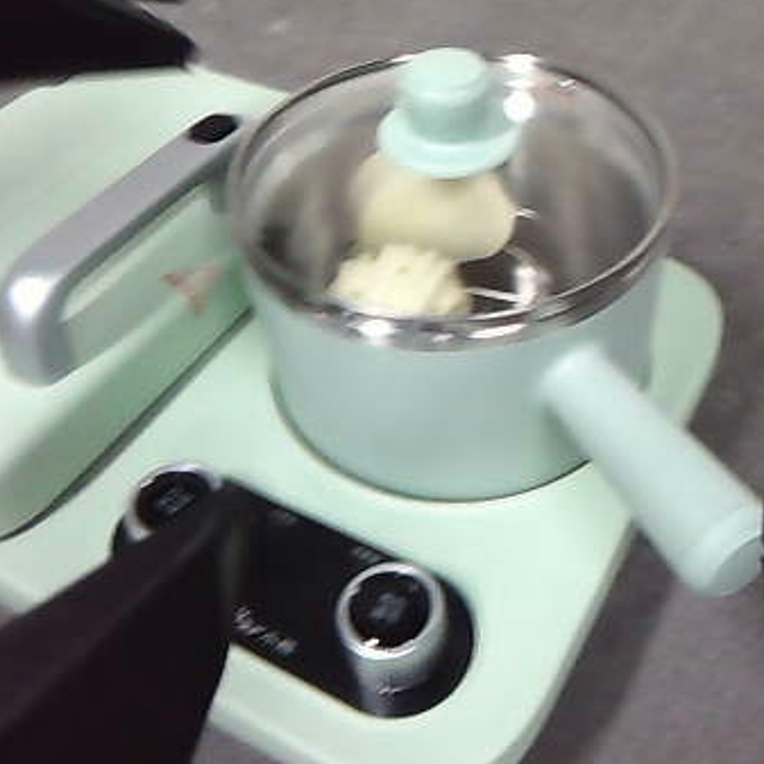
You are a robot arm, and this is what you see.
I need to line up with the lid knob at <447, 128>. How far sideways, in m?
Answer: left by 0.019 m
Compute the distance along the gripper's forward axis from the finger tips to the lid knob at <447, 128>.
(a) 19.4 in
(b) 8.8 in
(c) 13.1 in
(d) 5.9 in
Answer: b
